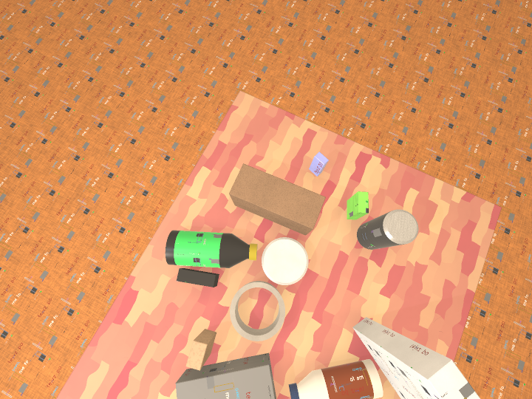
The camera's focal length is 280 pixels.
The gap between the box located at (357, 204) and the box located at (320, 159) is 0.076 meters.
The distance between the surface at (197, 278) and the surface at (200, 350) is 0.115 meters.
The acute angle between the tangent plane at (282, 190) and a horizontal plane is 0°.
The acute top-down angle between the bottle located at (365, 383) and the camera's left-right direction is 10°.
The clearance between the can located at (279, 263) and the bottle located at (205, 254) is 0.009 meters.
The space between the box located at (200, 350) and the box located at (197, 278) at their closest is 0.076 meters.
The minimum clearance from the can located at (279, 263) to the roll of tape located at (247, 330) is 0.007 meters.
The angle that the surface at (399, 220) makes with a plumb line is 90°.
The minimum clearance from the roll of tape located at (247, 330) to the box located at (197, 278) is 0.040 meters.
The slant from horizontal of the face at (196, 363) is 0°.
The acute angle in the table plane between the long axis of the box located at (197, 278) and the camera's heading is 81°.
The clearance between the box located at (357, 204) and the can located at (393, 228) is 0.014 meters.
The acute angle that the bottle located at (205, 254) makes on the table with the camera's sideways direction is 3°.
